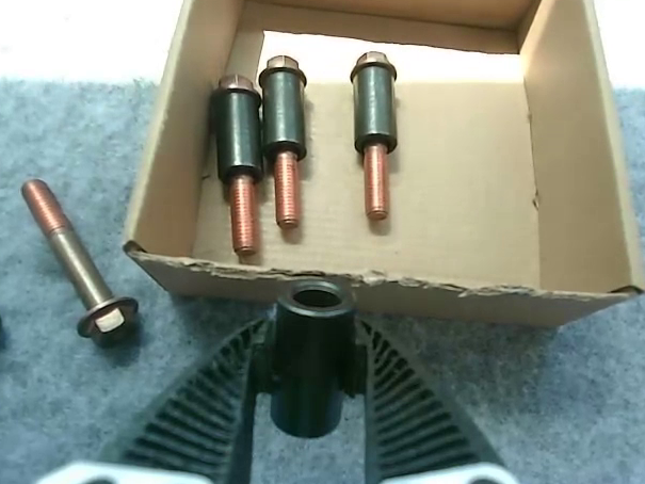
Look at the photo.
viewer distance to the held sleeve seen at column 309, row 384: 4.6 inches.
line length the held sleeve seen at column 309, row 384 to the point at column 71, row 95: 6.9 inches.
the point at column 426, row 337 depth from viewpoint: 7.2 inches.
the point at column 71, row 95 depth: 8.5 inches.
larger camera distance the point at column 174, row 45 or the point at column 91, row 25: The point at column 91, row 25.
